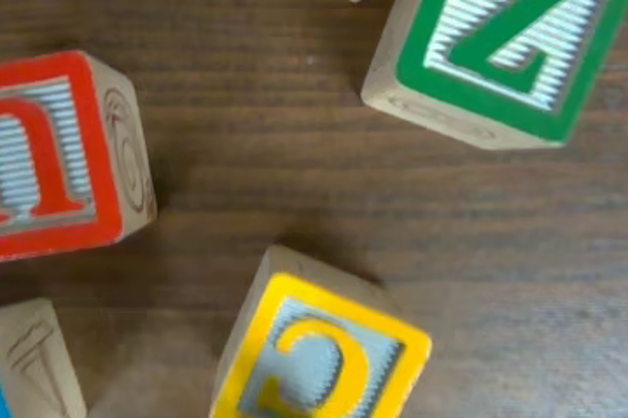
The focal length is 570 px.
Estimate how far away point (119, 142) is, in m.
0.10
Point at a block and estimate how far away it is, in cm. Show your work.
Pixel: (27, 125)
Opposite edges: (15, 61), (51, 252)
Apparent size = sqrt((51 - 15)^2 + (252 - 61)^2) = 194 px
True size ≈ 3.0 cm
Distance from the camera = focal length * true size / apparent size = 570 * 3.0 / 194 = 8.8 cm
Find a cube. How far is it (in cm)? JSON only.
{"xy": [322, 362], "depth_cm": 9.6}
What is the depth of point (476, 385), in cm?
13.0
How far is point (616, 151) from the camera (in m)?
0.12
